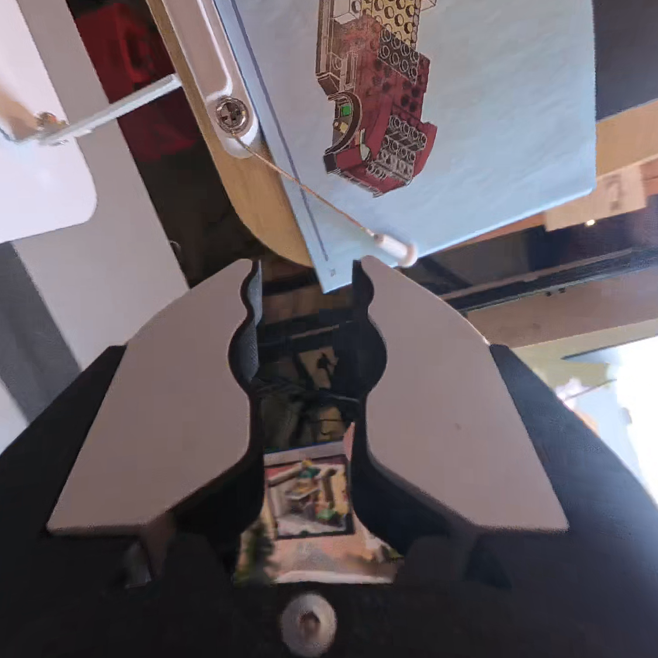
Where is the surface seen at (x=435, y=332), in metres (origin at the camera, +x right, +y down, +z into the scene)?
(0.022, 0.000, 0.100)

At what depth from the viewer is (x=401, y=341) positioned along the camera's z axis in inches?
3.81

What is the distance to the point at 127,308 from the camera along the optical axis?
32.3 centimetres

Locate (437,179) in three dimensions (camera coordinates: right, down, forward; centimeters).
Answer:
(4.2, -6.1, 18.6)

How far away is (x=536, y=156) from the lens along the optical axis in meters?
0.191

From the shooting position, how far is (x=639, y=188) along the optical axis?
2.383m

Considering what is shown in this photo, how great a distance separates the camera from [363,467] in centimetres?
7.5

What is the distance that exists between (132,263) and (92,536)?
30.7cm

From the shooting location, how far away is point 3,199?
23.8 centimetres

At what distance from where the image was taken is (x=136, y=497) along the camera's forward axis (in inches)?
2.63

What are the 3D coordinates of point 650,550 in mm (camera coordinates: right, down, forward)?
(41, 28, 64)

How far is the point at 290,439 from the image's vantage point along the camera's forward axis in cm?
228.4

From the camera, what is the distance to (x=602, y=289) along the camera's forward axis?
455.2cm
